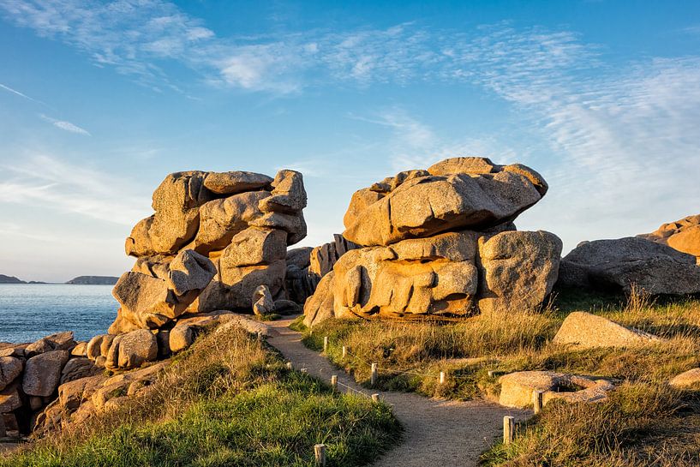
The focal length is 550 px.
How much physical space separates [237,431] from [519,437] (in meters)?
4.94

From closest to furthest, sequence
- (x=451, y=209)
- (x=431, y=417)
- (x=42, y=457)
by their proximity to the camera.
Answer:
(x=42, y=457) < (x=431, y=417) < (x=451, y=209)

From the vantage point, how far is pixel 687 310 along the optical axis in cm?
1905

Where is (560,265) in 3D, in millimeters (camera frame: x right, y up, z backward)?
(9318, -1402, -24328)

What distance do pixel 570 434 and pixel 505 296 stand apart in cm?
1279

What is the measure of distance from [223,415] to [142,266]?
3065 cm

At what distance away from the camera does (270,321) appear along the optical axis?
102 feet

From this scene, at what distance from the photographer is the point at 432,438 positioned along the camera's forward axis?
10.6 metres

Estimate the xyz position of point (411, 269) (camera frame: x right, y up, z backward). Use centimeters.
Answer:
(256, -149, -2281)

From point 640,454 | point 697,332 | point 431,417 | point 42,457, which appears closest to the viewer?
point 640,454

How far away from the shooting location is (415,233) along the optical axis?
74.2 ft

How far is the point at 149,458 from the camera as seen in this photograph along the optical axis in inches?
351

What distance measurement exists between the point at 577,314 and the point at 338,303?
11.8 metres

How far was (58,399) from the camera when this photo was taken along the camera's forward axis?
956 inches

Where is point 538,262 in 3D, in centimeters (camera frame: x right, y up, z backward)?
(725, -112, -2117)

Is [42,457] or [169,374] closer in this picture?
[42,457]

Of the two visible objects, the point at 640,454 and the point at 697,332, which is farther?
the point at 697,332

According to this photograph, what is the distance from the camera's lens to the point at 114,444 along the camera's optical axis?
9.79m

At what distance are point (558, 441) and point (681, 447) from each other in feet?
5.93

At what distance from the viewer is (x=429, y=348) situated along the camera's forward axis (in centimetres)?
1722

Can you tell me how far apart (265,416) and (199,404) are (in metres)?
2.65

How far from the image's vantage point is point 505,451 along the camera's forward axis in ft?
29.1

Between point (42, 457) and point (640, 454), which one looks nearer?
point (640, 454)
